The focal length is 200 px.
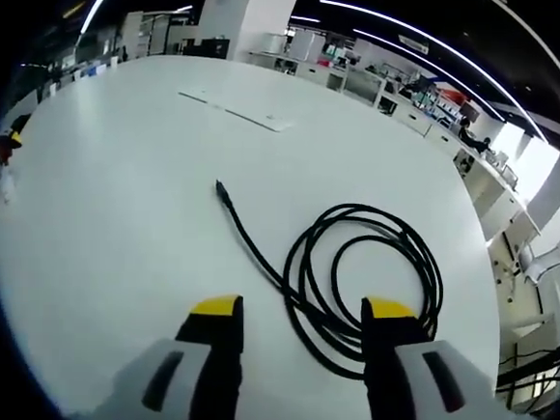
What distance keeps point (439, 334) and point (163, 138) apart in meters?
0.405

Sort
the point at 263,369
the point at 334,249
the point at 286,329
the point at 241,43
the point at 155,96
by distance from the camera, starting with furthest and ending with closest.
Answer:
the point at 241,43 → the point at 155,96 → the point at 334,249 → the point at 286,329 → the point at 263,369

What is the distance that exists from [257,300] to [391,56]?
268.82 inches

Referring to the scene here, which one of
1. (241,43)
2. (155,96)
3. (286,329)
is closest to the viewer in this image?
(286,329)

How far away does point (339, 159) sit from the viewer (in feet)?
0.973

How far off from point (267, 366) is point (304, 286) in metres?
0.064

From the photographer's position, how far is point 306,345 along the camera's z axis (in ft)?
0.365

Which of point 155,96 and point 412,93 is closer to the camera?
point 155,96

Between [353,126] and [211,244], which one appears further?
[353,126]

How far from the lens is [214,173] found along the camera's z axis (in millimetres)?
214

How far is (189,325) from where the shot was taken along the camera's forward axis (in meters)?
0.077

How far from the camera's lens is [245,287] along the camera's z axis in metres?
0.136

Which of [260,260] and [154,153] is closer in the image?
[260,260]

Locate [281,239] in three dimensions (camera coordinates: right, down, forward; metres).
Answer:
(0.001, 0.025, 0.171)

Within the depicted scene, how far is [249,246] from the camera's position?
0.489 feet

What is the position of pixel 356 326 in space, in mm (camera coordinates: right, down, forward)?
(53, 84, 121)

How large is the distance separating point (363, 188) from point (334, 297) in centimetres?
16.7

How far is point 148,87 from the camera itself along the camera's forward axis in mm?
423

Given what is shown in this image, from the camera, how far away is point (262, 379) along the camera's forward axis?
92mm

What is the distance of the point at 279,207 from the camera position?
198 mm

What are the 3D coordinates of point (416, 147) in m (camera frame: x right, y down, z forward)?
(0.411, -0.195, 0.500)

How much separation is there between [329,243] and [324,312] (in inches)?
2.59

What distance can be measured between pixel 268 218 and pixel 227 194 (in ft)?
0.143
